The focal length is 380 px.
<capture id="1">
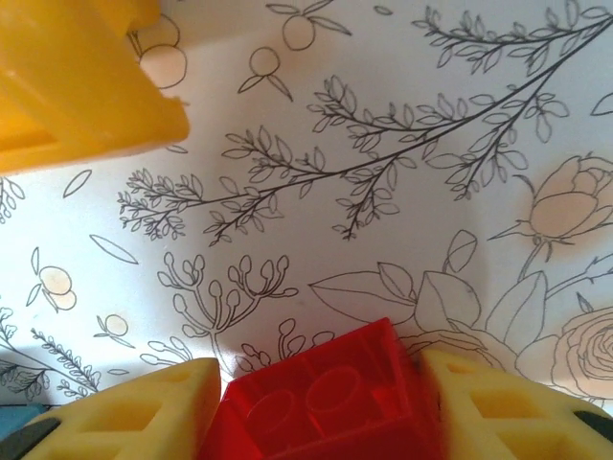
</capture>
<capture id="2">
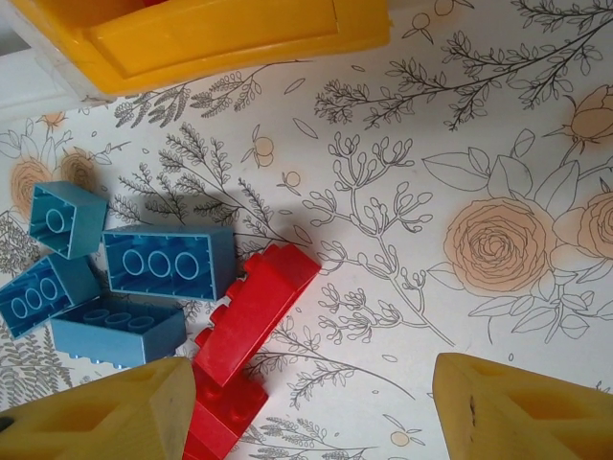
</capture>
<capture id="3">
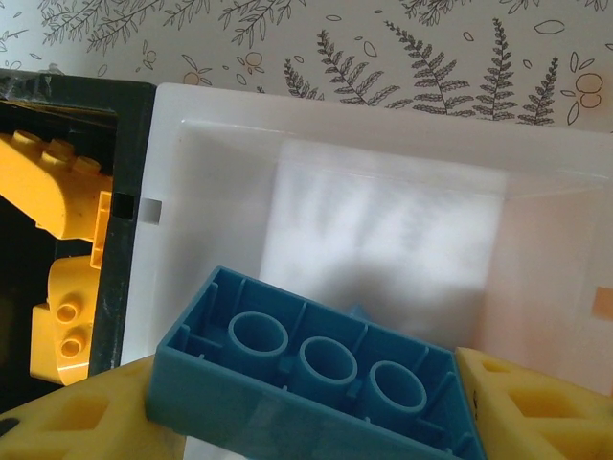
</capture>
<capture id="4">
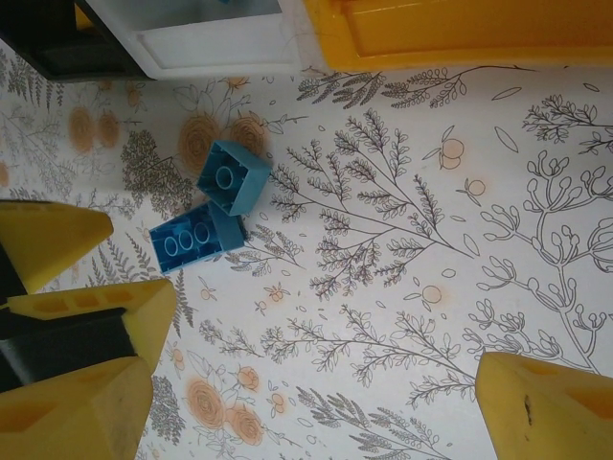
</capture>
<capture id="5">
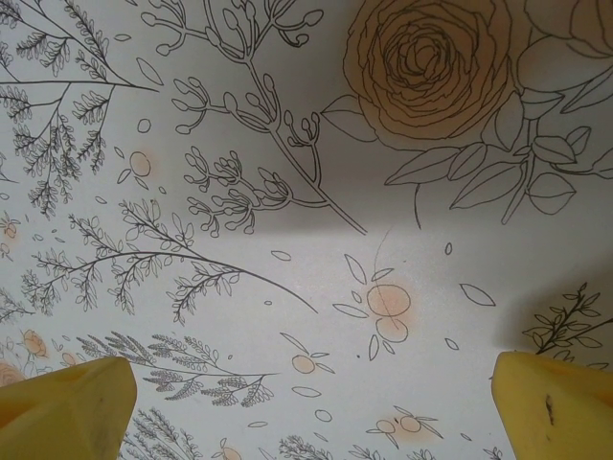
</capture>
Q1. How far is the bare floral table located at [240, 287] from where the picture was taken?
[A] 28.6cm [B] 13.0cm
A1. [B]

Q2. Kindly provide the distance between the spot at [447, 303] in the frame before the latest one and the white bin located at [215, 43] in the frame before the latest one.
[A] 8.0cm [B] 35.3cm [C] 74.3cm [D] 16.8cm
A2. [D]

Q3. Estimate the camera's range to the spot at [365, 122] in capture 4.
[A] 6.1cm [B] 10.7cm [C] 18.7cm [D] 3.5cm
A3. [C]

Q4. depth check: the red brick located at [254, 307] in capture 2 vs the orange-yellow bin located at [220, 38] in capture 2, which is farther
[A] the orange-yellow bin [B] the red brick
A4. [B]

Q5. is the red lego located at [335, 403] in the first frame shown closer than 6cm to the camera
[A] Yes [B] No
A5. [B]

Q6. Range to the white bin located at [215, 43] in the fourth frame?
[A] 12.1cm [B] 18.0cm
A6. [B]

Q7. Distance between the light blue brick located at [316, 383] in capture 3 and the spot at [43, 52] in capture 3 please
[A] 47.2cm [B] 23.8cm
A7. [B]

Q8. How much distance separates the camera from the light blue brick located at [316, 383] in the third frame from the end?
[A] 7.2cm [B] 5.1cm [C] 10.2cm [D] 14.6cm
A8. [A]

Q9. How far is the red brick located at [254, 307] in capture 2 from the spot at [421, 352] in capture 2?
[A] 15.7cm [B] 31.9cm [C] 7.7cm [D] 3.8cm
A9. [C]

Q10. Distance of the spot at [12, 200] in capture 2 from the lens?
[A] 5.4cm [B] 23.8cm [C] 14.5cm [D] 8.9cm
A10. [B]

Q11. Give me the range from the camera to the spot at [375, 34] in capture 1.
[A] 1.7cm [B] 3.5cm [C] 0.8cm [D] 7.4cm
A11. [D]

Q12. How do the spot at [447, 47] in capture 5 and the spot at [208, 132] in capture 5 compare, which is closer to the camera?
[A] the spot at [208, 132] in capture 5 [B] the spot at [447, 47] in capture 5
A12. [B]

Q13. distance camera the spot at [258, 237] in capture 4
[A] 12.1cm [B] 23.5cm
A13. [B]

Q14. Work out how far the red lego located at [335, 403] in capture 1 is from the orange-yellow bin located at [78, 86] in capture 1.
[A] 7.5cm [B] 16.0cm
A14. [A]

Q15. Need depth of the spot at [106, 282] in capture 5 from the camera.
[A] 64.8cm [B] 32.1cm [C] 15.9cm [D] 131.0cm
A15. [C]

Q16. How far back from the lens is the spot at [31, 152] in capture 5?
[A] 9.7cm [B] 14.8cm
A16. [B]

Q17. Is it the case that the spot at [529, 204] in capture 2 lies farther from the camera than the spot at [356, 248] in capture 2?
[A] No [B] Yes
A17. [A]

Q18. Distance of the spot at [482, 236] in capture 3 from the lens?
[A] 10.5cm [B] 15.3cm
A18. [B]

